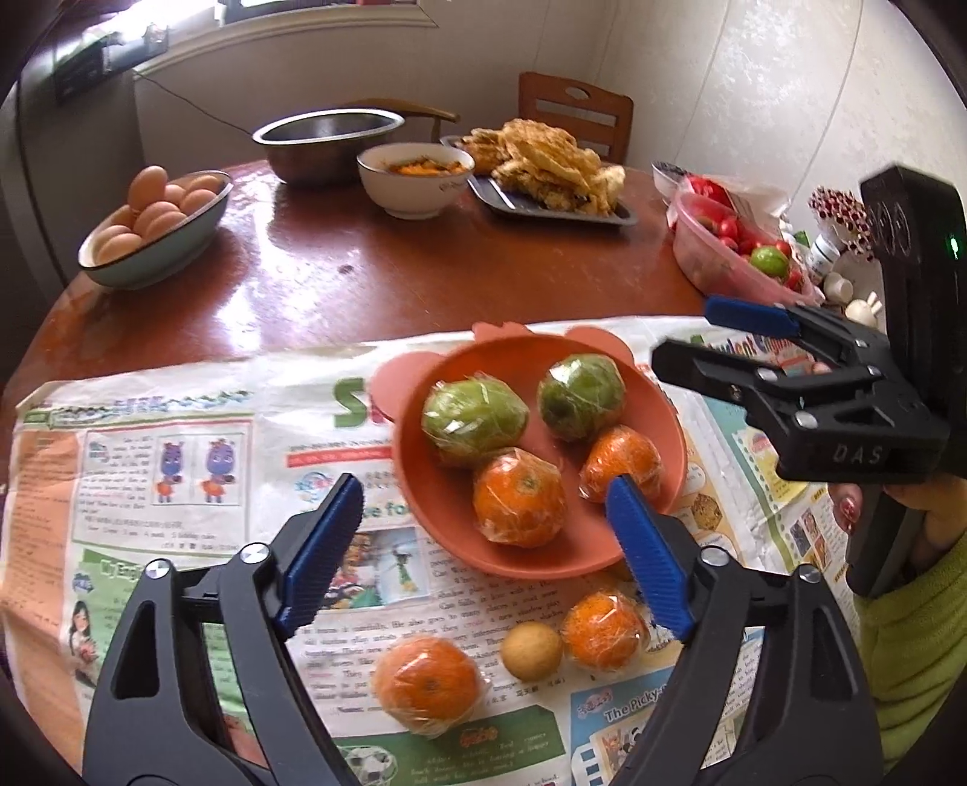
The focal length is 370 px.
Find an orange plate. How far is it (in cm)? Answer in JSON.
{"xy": [518, 356], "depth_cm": 22.0}
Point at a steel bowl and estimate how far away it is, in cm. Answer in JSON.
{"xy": [313, 149], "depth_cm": 30.4}
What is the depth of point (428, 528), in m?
0.140
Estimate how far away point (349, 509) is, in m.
0.099
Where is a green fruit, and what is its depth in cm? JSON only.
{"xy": [582, 391], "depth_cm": 18.2}
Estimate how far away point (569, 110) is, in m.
0.924
